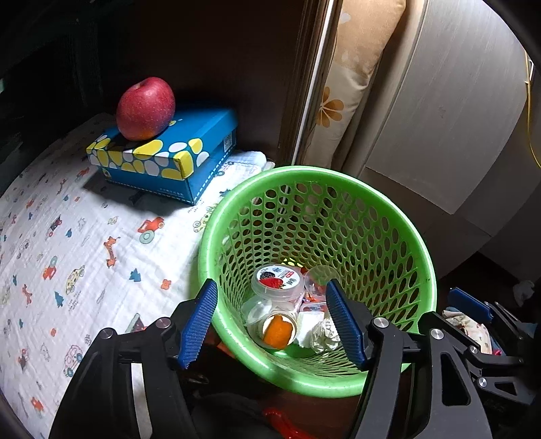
[request] What depth does the camera see the spot at pixel (209,259) at?
[reply] approx. 17.8 centimetres
[request] Estimate how far the spot at pixel (288,61) lies from the spot at pixel (242,73) in the physical scene.
[reply] approx. 7.4 centimetres
[request] How far is the spot at pixel (209,259) to the spot at pixel (291,270)?
[reply] approx. 23.0 centimetres
[request] Check whether the distance from the camera to the spot at pixel (105,166) exceeds 40 centimetres. Reply YES or NO.
[reply] NO
[request] So how far is the spot at pixel (211,112) from the spot at pixel (275,55)?
[reply] approx. 13.0 centimetres
[request] How much distance separates the camera from the spot at pixel (291,270)?
[reply] approx. 38.1 centimetres
[request] What's the camera's distance to the spot at pixel (211,112)?
[reply] approx. 27.5 centimetres
[request] what is distance of the spot at pixel (242,73) to the camera
[reply] approx. 25.0 centimetres
